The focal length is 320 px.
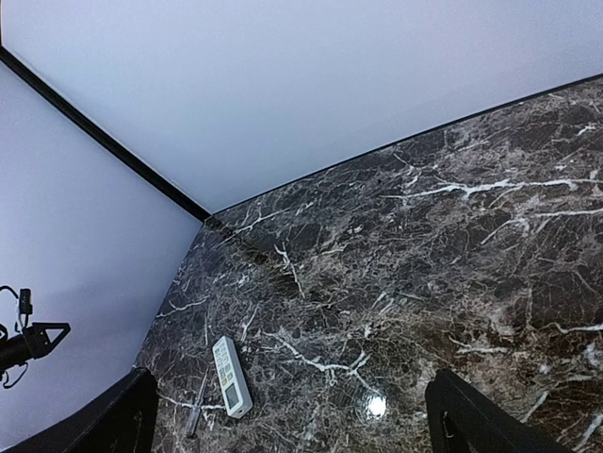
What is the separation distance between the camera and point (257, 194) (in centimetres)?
86.2

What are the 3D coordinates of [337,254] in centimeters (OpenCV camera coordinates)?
(6.5, 3.9, 46.4)

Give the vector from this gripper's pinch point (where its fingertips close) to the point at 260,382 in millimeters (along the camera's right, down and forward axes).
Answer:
(-45, 163, 320)

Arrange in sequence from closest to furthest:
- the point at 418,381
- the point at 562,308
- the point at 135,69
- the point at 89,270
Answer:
the point at 562,308, the point at 418,381, the point at 135,69, the point at 89,270

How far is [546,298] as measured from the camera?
0.717 ft

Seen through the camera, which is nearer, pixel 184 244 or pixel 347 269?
pixel 347 269

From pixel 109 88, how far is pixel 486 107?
82.8cm

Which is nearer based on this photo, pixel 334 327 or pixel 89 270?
pixel 334 327

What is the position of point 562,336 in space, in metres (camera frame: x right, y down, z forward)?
(0.221, 0.089, 0.191)

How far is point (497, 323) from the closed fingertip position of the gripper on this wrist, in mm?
241

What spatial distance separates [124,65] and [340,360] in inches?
28.56

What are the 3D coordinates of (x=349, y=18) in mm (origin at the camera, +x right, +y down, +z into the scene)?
(82, -302, 396)

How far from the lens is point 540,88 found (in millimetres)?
349

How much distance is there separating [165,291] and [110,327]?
210 mm

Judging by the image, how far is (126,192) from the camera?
2.979ft

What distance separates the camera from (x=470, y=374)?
23.5 cm

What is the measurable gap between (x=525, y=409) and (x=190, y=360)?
56.4 cm

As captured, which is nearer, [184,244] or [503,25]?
[503,25]

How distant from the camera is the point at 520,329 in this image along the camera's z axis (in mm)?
224

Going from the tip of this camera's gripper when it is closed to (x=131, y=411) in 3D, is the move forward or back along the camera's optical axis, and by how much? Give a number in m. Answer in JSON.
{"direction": "back", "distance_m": 0.018}

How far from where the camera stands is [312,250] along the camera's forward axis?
51.4 centimetres

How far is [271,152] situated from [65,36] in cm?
60.7

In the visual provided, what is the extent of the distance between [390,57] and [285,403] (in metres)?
0.50

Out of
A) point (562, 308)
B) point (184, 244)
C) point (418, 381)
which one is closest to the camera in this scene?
point (562, 308)

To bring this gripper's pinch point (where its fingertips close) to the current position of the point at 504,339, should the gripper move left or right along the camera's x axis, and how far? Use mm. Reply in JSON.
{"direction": "right", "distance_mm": 186}

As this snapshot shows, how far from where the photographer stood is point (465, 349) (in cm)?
25.3

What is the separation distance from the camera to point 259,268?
0.60 metres
